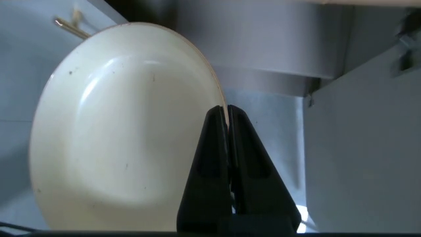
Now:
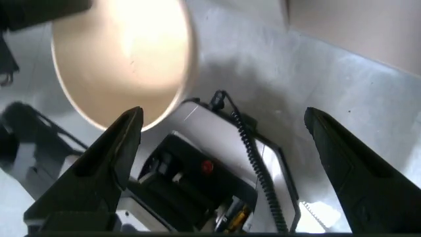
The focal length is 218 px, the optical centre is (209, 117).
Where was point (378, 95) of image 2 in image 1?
[267, 108]
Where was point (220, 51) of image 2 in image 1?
hidden
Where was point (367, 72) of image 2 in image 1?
[256, 96]
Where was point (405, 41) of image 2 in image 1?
[263, 77]
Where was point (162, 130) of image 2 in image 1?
hidden
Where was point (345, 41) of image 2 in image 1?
[234, 84]
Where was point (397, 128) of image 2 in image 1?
[285, 124]
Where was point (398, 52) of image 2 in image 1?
[262, 83]
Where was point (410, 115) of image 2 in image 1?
[287, 114]
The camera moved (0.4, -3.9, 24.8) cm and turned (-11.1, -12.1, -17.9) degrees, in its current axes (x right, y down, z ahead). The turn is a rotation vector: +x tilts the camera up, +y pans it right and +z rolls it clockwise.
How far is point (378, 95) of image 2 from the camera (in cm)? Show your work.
Same point in image 1: (267, 108)
Lens distortion: small
Without the rotation = (267, 108) rotated by (11.1, 12.1, 17.9) degrees = (328, 91)
Disparity in x = 328 − 378 = -50 px
Pixels from centre = 328 − 209 = 119 px
Depth = (focal length × move right − pixels from centre × move ahead) ÷ disparity = (218 × 0.4 − 119 × 24.8) ÷ (-50) = (87.2 − 2951.2) ÷ (-50) = -2864 ÷ (-50) = 57.3 cm
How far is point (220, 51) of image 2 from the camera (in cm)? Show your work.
Same point in image 1: hidden, so can't triangulate
Estimated depth ≈ 73.4 cm
